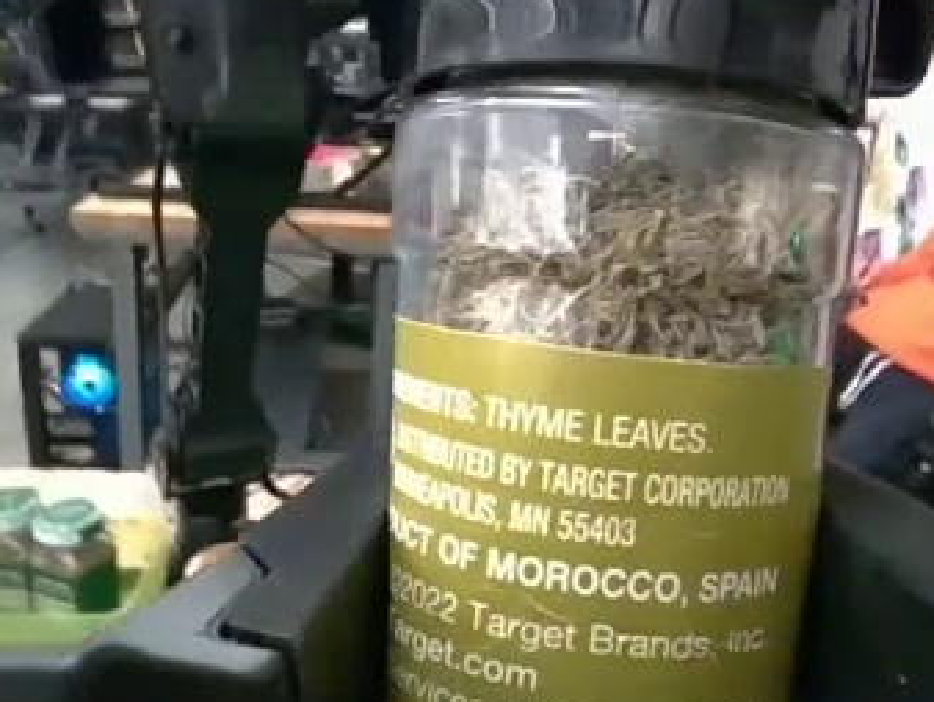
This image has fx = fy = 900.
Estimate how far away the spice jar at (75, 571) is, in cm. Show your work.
Physical size ≈ 7.5 cm
Edge pixels: (75, 501), (75, 612)
Size in the image = 612 − 501 = 111 px
Depth = focal length × physical size / size in the image = 900 × 7.5 / 111 = 60.8 cm
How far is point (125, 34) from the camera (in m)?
0.193
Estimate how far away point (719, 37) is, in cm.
7.3
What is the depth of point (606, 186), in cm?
7.3
